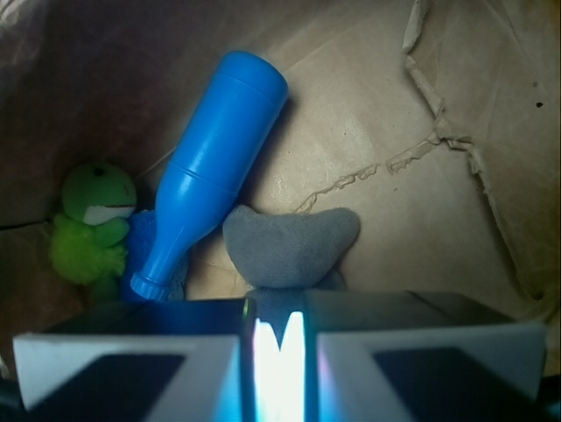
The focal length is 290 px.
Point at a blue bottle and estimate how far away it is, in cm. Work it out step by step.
Pixel: (242, 101)
Opposite edges: (143, 296), (263, 60)
Apparent span = √((263 − 143)² + (296 − 60)²) = 265 px
Physical span ≈ 11.3 cm
Depth = focal length × physical span ÷ apparent span = 290 × 11.3 ÷ 265 = 12.4 cm
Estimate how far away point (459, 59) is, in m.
0.115
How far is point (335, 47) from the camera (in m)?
0.131
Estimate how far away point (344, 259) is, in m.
0.135
